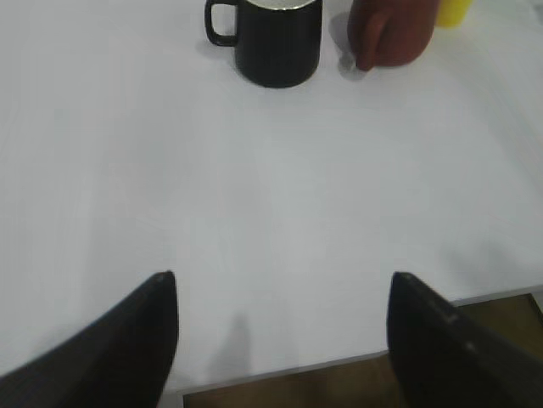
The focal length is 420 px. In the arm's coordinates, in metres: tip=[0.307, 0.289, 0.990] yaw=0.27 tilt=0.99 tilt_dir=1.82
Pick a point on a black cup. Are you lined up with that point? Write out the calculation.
Black cup: at (276, 42)
Spot straight below the gripper: (266, 406)
Gap right in the picture ≈ 0.003 m
Gap up in the picture ≈ 0.301 m
Picture right, in the arm's axes = (cos(yaw), sin(yaw)) = (cos(0.27), sin(0.27)) = (0.964, 0.267)
Picture up, in the arm's axes = (-sin(yaw), cos(yaw)) = (-0.267, 0.964)
Move = gap right * picture right + gap up * picture up = 0.003 * (0.964, 0.267) + 0.301 * (-0.267, 0.964) = (-0.077, 0.291) m
Target = tip + move = (0.307, 0.289) + (-0.077, 0.291) = (0.230, 0.580) m
Length of the move = sqrt((-0.077)^2 + 0.291^2) = 0.301 m
Lined up (within 0.02 m)? 0.301 >= 0.02, so no
